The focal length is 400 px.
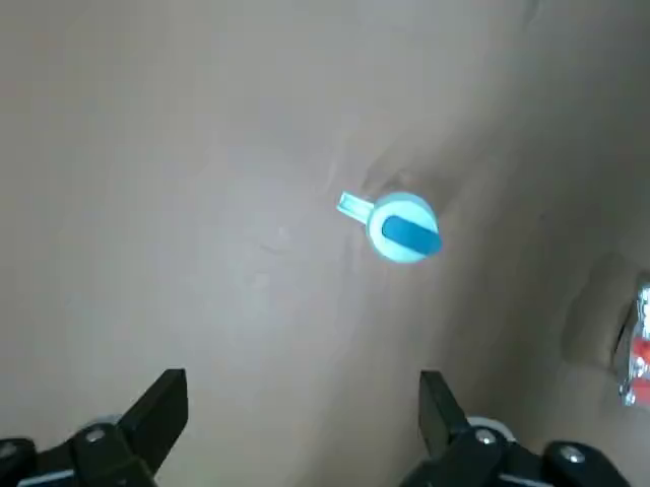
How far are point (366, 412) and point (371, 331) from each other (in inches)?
4.99

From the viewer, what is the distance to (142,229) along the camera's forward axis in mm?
579

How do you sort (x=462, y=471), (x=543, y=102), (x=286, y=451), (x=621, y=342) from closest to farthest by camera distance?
1. (x=462, y=471)
2. (x=543, y=102)
3. (x=621, y=342)
4. (x=286, y=451)

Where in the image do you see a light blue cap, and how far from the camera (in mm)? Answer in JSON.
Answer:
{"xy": [405, 226], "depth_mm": 344}

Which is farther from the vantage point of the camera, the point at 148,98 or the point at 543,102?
the point at 148,98

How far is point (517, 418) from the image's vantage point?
0.556 m

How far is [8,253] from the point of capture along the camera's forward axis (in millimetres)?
611

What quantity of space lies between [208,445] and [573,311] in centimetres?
57.5

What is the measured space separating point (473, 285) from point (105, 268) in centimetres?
54.1

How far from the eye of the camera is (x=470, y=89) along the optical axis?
0.497 meters

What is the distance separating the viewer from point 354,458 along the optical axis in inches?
23.42

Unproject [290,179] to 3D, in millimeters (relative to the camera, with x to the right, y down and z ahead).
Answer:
(-49, -96, 541)

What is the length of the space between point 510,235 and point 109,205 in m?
0.570

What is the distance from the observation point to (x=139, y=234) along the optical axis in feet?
1.904

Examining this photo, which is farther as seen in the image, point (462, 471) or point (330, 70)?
point (330, 70)

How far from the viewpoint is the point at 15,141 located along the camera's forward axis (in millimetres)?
581

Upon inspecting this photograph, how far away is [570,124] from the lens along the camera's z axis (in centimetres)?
48.9

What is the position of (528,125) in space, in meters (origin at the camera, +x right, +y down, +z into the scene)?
(0.256, -0.157, 0.495)
